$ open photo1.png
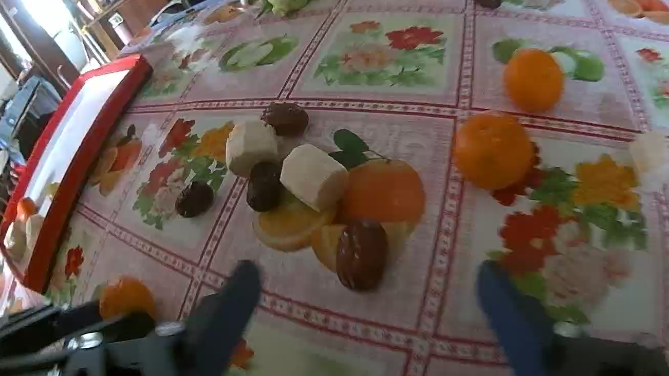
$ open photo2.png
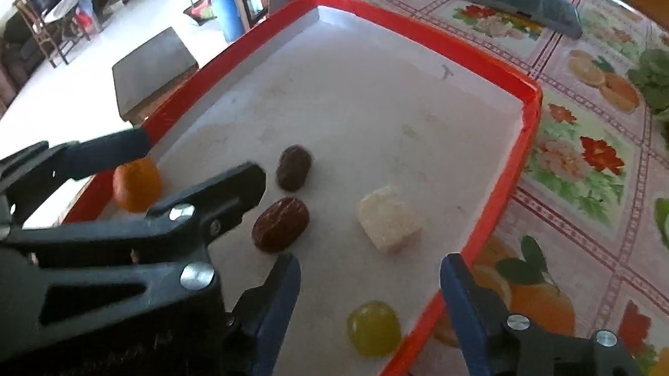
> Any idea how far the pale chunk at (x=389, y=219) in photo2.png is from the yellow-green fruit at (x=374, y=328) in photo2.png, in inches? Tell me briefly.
They're about 2.0 in apart.
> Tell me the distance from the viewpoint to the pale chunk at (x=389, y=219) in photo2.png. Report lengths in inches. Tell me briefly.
5.7 in from the camera.
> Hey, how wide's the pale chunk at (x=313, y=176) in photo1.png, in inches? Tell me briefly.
It's about 1.3 in across.
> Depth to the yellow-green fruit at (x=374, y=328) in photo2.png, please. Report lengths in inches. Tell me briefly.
4.8 in or so.
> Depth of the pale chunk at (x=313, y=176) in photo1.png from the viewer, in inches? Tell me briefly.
Approximately 5.6 in.
